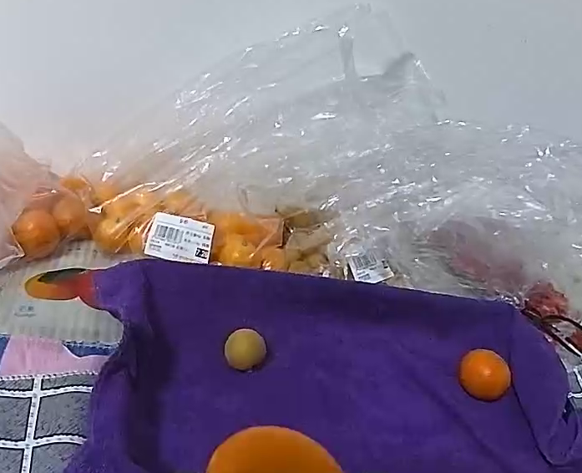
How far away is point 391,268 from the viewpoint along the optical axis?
16.73 inches

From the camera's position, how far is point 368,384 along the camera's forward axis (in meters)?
0.35

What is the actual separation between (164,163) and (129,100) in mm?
93

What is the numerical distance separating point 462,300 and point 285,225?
0.554ft

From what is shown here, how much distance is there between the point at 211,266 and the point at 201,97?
135mm

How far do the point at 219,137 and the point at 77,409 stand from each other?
0.784 ft

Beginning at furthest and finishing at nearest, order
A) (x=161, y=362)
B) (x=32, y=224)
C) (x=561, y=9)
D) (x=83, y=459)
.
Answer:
(x=561, y=9) → (x=32, y=224) → (x=161, y=362) → (x=83, y=459)

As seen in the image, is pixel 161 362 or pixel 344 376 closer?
pixel 161 362

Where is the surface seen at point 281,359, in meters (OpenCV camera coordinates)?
(-0.006, 0.086, 0.351)

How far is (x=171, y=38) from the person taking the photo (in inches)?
16.94

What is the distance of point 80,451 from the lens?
201mm

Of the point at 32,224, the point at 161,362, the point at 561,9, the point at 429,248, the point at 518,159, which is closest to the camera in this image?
the point at 161,362

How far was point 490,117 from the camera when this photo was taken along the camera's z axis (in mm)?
521

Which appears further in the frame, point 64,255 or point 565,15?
point 565,15

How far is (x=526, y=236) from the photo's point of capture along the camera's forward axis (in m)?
0.41

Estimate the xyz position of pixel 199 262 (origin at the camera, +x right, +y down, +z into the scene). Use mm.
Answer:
(-73, 20, 406)

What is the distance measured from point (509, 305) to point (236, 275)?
0.812 ft

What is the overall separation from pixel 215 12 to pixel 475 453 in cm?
41.2

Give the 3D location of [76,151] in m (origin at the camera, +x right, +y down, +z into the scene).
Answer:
(-0.202, -0.089, 0.460)

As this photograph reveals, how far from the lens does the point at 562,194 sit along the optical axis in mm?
376

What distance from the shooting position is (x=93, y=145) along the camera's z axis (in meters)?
0.46

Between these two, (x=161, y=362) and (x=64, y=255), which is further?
(x=64, y=255)

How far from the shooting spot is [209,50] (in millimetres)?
443
